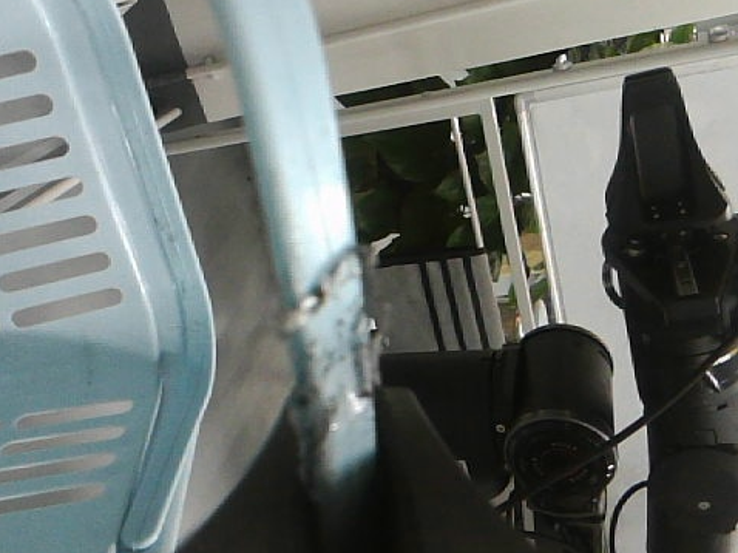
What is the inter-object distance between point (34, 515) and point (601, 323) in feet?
3.73

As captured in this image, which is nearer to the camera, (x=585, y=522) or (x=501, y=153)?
(x=585, y=522)

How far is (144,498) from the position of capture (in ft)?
0.90

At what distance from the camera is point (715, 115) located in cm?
105.1

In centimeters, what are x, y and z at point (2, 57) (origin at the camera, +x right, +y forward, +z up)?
(-13.0, 26.6, 7.7)

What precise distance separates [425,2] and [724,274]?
1.11 metres

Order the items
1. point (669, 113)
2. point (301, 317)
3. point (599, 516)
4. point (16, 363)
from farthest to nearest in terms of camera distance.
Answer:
1. point (599, 516)
2. point (669, 113)
3. point (16, 363)
4. point (301, 317)

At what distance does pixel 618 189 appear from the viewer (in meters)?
0.39

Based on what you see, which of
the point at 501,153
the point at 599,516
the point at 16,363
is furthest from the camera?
the point at 501,153

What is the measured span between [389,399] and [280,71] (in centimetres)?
5.4

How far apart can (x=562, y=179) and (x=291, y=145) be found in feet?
3.75

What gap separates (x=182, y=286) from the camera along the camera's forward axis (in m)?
0.30

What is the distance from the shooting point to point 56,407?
29.4 cm

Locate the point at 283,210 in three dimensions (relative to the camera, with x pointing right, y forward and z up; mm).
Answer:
(-9, 81, 7)

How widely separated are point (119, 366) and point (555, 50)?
1.21m

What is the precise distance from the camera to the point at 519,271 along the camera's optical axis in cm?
129.4

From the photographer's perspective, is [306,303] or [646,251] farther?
[646,251]

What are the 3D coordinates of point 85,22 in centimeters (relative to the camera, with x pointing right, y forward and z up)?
(-10.0, 26.6, 9.0)

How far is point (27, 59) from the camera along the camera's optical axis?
26.7 centimetres

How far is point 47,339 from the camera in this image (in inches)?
11.90

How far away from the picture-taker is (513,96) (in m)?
1.12

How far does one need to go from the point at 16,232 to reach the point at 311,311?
244 millimetres

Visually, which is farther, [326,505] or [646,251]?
[646,251]
